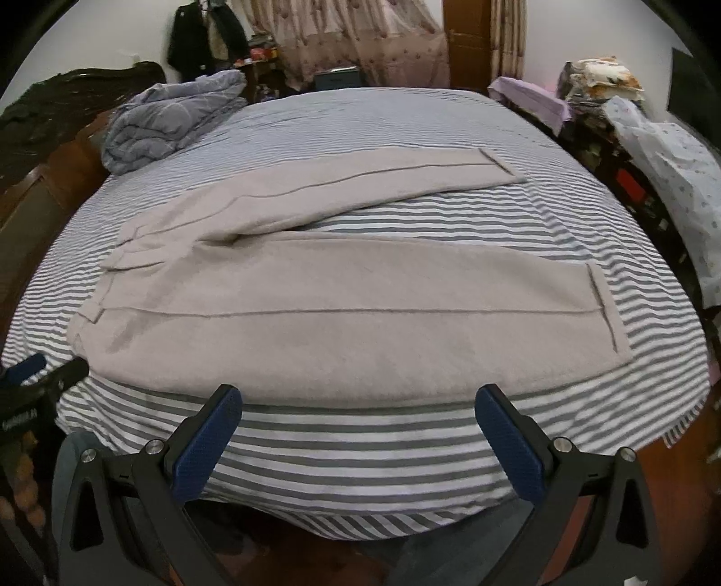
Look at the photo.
Checking: how far is the spot at (483, 295) from my camera right now?
1) 0.143 m
2) 0.280 m
Answer: 2
Checking: how far is the spot at (525, 141) from my camera right now?
1) 0.858 m
2) 0.586 m
Answer: 2
Checking: how far is the spot at (180, 292) from my camera right now?
1) 0.313 m
2) 0.147 m
3) 0.069 m
Answer: 1
Checking: how far is the spot at (161, 174) from my camera right now?
1) 0.631 m
2) 0.299 m
3) 0.141 m
Answer: 1
Checking: how far is the spot at (263, 422) from my camera right now?
1) 0.052 m
2) 0.228 m
3) 0.085 m
4) 0.139 m
Answer: 2
Checking: how far is the spot at (381, 354) from my camera right now?
1) 0.253 m
2) 0.409 m
3) 0.157 m
Answer: 1
In three-dimensional space, how far apart are the spot at (381, 354) and the spot at (153, 125)?
1) 1.610 m
2) 1.149 m
Answer: 2
